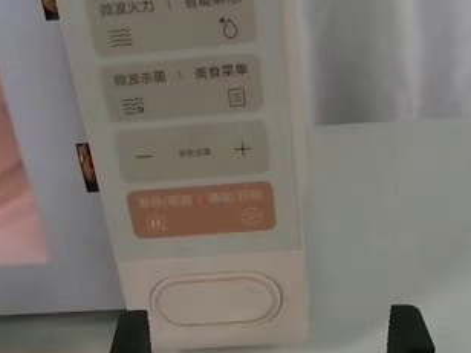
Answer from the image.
The z-distance from the camera to the button near (219, 298) is 264 mm.
The length of the button near (219, 298) is about 57 mm.
